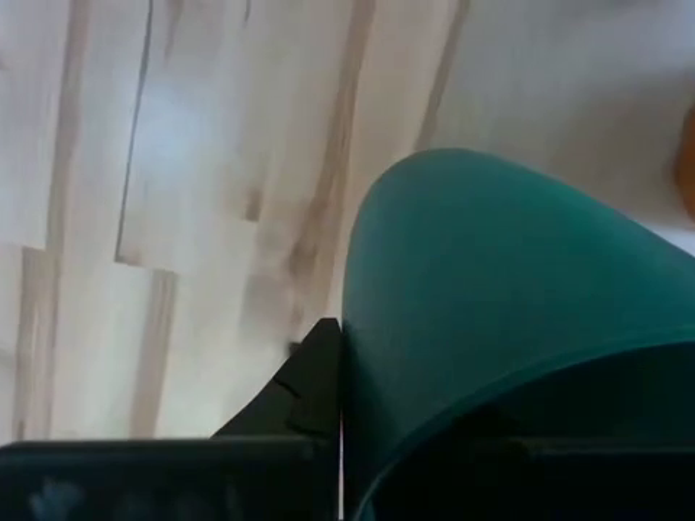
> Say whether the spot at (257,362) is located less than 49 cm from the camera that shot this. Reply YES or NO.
YES.
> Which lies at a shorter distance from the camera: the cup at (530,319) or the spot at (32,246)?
The cup at (530,319).
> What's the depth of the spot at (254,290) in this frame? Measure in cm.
32.0 cm.
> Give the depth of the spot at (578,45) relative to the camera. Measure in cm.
17.2 cm.
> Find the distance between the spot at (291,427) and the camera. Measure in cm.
5.9 cm.
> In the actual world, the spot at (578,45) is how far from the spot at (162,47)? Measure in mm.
222 mm.
